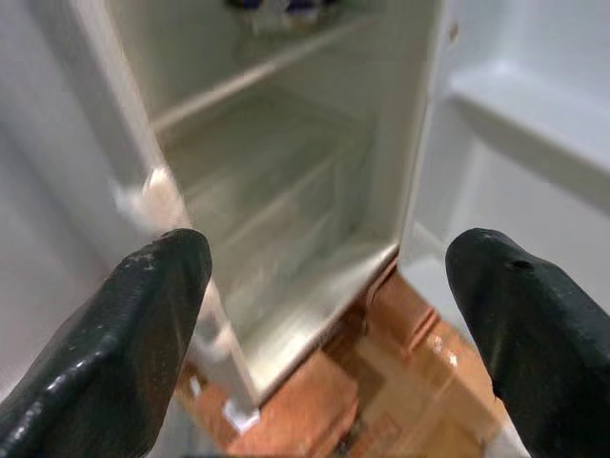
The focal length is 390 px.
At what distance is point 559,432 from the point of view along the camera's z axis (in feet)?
0.21

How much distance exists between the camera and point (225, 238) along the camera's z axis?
0.52 metres

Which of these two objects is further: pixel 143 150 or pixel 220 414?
pixel 220 414

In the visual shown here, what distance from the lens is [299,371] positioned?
655 mm

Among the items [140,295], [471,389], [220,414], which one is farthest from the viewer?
[471,389]

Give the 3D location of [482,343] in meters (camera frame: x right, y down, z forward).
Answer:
(0.039, 0.025, 0.087)

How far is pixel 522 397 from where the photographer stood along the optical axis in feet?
0.24

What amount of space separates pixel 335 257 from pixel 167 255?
67.6 cm

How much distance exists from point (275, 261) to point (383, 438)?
43.5cm

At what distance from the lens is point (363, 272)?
725 mm

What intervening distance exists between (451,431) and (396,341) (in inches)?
7.76

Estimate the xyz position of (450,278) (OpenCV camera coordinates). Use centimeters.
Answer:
(3.8, 1.3, 10.4)

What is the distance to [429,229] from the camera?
63.5 cm

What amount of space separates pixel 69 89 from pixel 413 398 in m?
0.81

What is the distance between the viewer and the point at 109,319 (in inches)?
2.37

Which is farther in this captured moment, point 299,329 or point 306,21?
point 299,329

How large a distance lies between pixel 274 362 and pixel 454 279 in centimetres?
56.8

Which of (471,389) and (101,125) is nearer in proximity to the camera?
(101,125)

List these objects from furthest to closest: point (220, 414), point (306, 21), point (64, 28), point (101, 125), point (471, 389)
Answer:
point (471, 389)
point (220, 414)
point (306, 21)
point (101, 125)
point (64, 28)

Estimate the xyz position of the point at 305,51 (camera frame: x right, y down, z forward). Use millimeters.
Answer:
(-4, -198, 423)

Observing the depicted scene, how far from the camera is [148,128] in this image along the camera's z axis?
23.1 centimetres

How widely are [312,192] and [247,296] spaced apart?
190 millimetres

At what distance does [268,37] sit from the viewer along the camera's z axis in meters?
0.45
